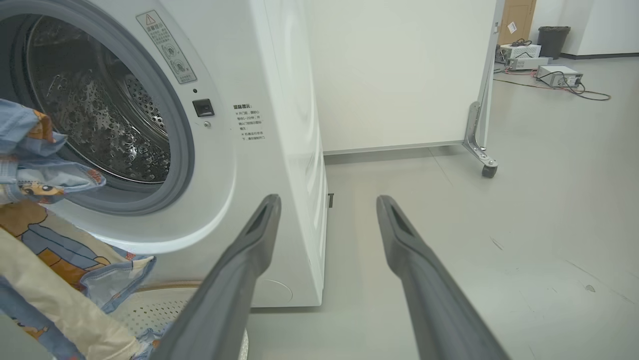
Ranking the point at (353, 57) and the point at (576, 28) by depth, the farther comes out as the point at (576, 28).
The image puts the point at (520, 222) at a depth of 655 mm.
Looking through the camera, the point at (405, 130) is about 915 mm away.
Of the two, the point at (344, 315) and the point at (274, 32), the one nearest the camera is the point at (274, 32).
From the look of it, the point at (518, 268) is 544 mm from the camera.
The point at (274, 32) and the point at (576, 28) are 3131 mm apart.
